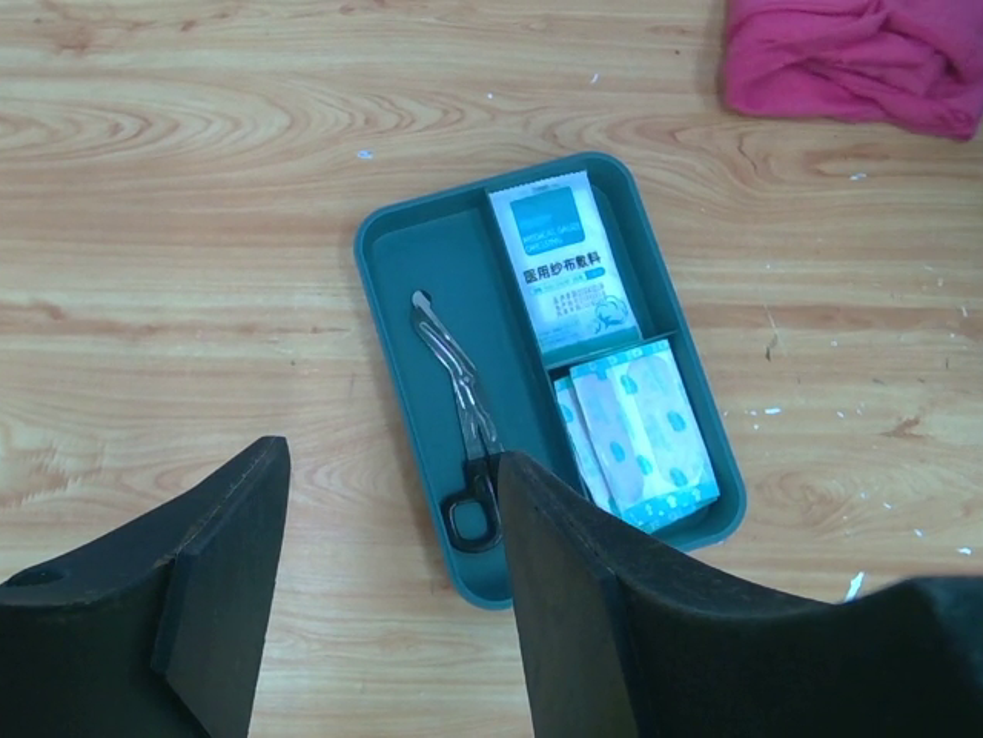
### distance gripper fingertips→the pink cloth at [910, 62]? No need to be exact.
40 centimetres.

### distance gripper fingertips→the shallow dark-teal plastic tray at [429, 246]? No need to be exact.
25 centimetres.

